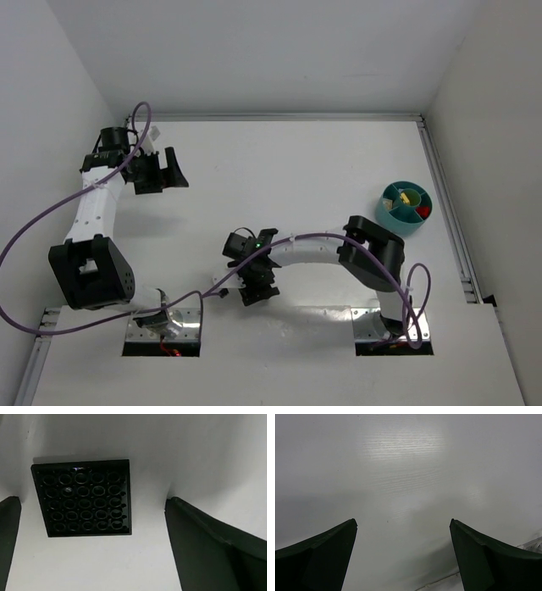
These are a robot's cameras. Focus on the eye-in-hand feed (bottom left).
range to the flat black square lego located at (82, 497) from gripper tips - 0.8 centimetres
